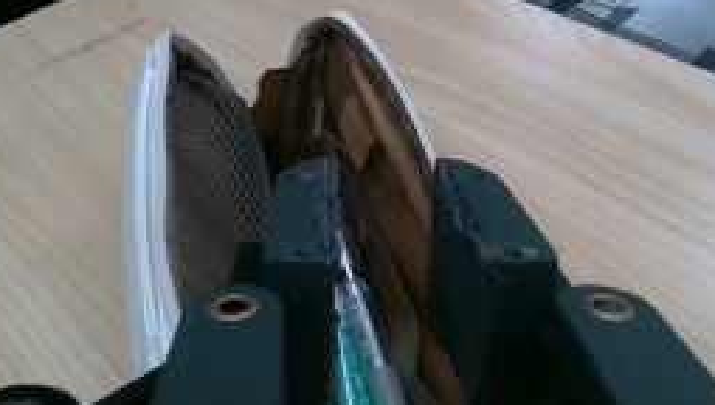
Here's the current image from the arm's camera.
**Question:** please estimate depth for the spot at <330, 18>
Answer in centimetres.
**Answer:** 24 centimetres

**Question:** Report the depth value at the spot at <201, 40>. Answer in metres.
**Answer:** 0.41 metres

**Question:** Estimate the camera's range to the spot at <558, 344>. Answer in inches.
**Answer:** 3 inches

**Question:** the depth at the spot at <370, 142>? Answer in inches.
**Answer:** 8 inches

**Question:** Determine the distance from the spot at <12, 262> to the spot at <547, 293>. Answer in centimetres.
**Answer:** 28 centimetres

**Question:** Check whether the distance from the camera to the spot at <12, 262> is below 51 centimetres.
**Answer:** yes

